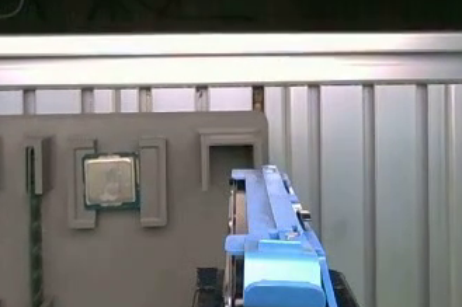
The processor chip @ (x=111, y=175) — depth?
about 0.369 m
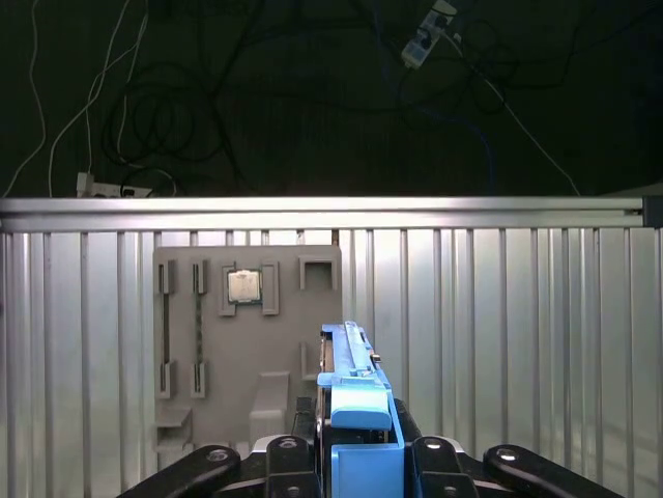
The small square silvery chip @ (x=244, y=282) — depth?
about 0.442 m
